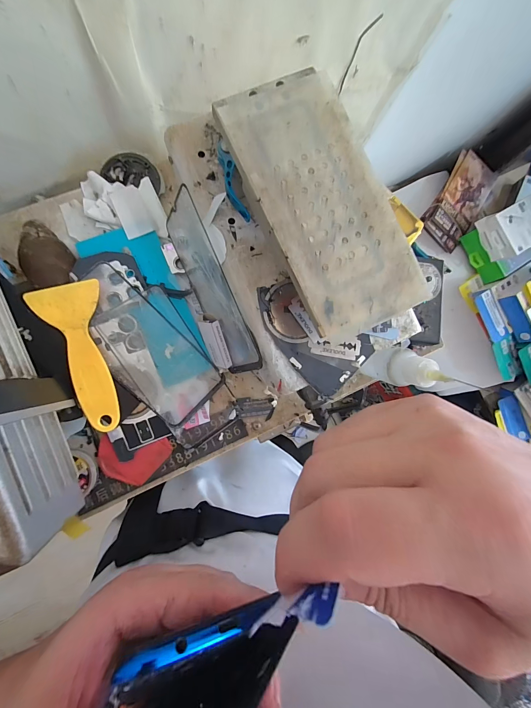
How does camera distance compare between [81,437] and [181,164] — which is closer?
[181,164]

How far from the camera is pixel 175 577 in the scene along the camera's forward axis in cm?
15.6

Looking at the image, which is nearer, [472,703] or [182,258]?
[472,703]

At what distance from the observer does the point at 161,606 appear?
0.145 meters

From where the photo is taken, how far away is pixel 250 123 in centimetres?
19.2

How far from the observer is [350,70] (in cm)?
37.9

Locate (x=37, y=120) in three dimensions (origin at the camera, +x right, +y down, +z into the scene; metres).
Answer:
(-0.219, -0.224, 0.287)

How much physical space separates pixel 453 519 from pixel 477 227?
861 mm

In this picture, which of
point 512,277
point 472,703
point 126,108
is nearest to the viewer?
point 472,703

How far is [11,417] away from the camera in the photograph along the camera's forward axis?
0.189 m

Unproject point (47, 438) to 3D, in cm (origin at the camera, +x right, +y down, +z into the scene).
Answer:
(-16.2, 6.3, 22.1)

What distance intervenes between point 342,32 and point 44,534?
0.540m

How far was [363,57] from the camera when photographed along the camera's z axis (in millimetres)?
369

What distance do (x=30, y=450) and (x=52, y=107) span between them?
31.1 cm

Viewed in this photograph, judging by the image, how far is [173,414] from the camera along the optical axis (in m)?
0.296

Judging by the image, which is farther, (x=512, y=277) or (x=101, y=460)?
(x=512, y=277)

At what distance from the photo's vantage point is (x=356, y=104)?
44.2 cm

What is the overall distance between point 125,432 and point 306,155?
10.96 inches

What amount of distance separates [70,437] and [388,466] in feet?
0.990

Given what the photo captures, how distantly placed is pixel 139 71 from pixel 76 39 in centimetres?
5.2

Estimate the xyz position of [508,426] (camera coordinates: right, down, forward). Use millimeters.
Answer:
(641, 191, 786)

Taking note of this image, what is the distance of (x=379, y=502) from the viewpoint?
0.282 feet

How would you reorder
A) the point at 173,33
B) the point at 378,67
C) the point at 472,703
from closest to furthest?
1. the point at 472,703
2. the point at 173,33
3. the point at 378,67
